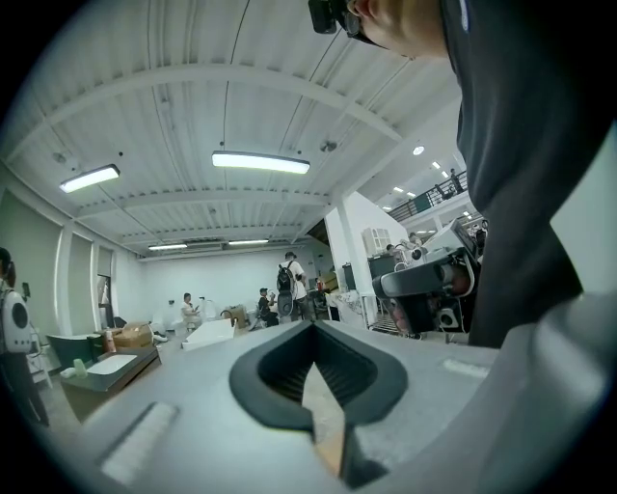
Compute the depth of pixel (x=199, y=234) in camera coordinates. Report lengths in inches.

roughly 128.4 inches

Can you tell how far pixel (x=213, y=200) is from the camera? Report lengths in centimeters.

roughly 208.2 centimeters

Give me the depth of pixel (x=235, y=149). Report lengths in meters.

roughly 1.502 meters

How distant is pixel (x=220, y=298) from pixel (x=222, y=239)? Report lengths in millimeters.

roughly 1917 millimeters

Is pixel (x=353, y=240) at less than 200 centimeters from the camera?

no

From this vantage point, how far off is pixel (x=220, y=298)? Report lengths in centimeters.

roughly 416.5 centimeters

